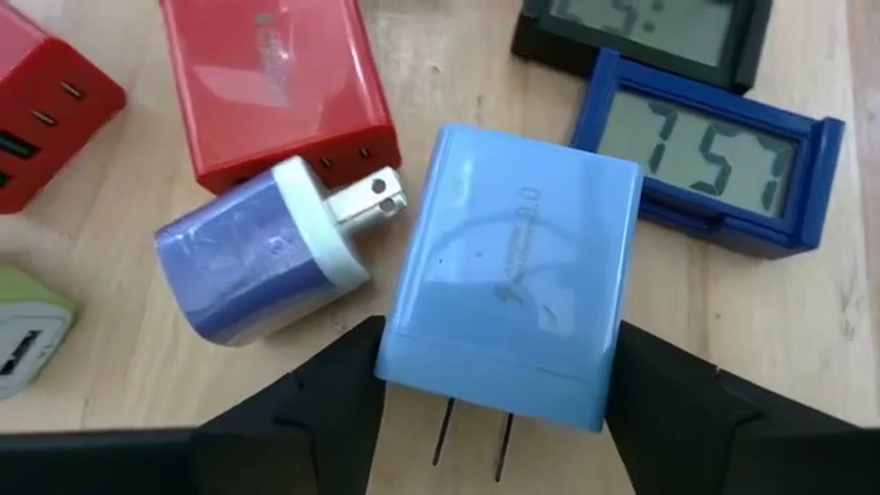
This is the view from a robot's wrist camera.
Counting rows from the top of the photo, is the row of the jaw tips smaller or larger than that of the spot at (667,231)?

The row number is larger for the jaw tips.

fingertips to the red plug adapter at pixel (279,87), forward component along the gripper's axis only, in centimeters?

Roughly 1.5cm.

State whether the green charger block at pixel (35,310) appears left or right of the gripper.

left

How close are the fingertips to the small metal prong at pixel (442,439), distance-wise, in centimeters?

Around 3.0cm, I'd say.

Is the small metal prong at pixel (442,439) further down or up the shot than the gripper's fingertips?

The small metal prong at pixel (442,439) is further down in the shot.

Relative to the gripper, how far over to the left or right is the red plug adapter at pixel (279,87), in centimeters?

Probably 4.9cm left.

